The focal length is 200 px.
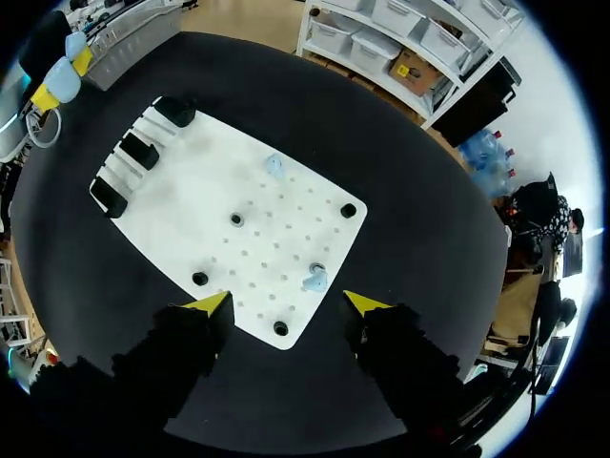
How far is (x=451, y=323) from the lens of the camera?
18.6 centimetres

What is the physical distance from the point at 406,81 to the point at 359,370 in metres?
1.709

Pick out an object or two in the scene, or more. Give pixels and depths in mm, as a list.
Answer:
- blue earbud [314, 279]: 140 mm

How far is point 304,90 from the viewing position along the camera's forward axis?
224 mm

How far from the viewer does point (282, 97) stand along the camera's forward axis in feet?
0.709

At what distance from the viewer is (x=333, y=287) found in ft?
0.584

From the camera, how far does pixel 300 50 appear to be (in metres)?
1.164

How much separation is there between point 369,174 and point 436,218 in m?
0.109

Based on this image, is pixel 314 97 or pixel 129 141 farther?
pixel 314 97

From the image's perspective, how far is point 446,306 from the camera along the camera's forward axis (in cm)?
19.0

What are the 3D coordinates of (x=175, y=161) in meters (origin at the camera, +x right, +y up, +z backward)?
(-0.120, 0.063, -0.175)

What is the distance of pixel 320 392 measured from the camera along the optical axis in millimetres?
153

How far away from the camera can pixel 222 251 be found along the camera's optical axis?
166 mm

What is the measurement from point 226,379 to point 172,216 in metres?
0.167

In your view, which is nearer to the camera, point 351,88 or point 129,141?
point 129,141

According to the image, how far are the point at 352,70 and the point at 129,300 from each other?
5.853ft

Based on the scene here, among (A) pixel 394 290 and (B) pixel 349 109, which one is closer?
(A) pixel 394 290

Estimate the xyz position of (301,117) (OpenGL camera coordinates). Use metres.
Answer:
(0.010, 0.122, -0.213)
